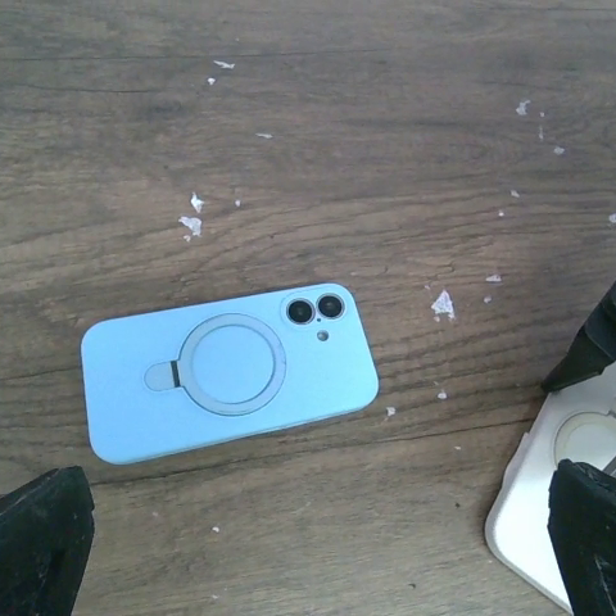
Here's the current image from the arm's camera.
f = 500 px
Distance, please: fingertips to the phone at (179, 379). [cm] Roughly is fine.
Answer:
18 centimetres
